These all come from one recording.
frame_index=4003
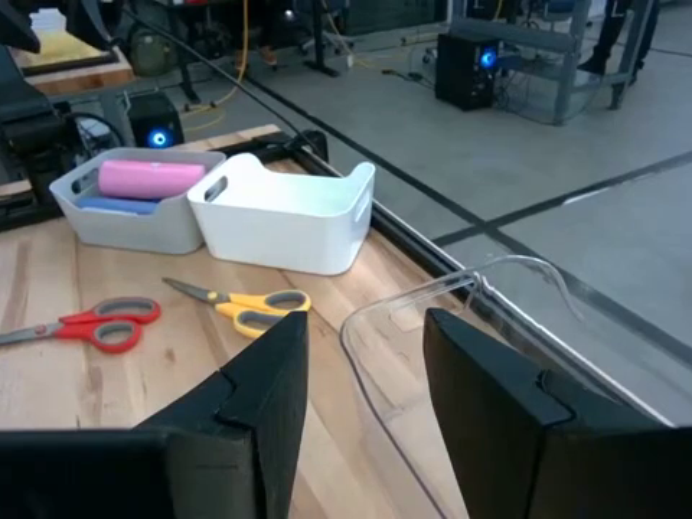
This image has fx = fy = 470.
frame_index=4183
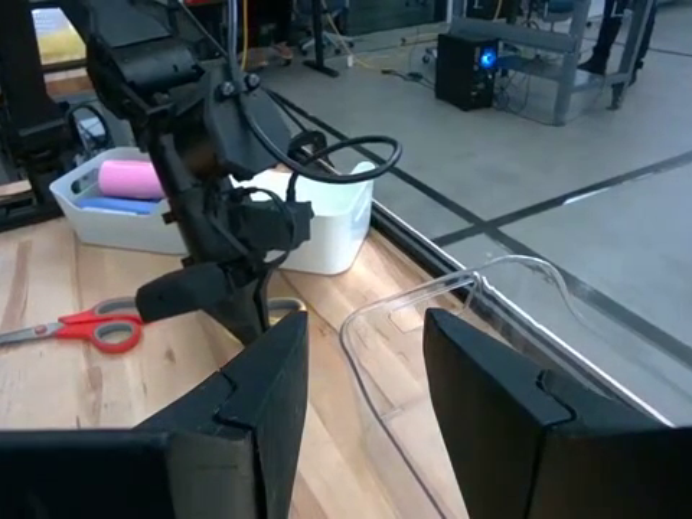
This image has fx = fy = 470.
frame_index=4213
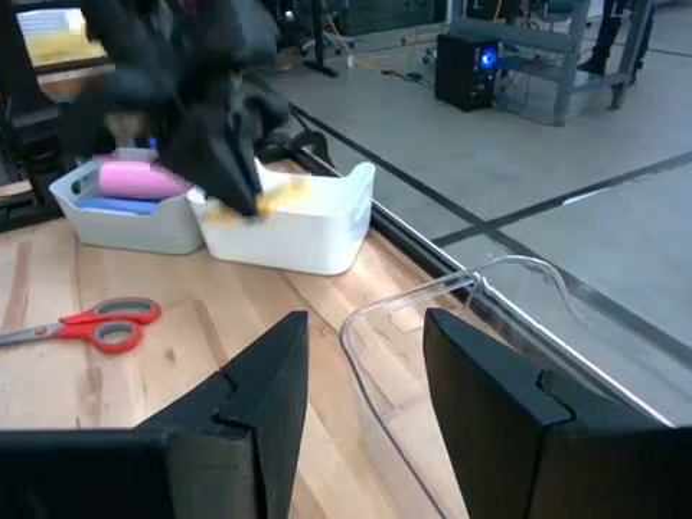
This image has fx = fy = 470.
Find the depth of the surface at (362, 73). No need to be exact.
4.5 m
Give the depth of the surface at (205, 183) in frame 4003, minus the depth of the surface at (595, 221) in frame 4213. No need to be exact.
-1.6 m
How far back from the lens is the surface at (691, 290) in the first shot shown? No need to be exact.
1.7 m
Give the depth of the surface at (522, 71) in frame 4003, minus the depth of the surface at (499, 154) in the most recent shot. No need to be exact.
0.4 m
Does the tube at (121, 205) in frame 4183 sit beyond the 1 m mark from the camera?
No
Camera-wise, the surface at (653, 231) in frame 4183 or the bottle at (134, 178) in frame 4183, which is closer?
The bottle at (134, 178) in frame 4183
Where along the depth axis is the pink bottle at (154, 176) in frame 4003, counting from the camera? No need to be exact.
0.6 m
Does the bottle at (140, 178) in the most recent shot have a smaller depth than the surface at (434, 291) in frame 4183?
No
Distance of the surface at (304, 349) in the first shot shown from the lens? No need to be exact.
0.1 m
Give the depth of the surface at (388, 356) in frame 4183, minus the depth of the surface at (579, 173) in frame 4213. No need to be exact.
-2.1 m
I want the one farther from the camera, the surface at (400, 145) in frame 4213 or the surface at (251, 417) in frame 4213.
The surface at (400, 145) in frame 4213
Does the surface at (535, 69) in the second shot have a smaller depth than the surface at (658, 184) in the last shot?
No
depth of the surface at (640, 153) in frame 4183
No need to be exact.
2.7 m
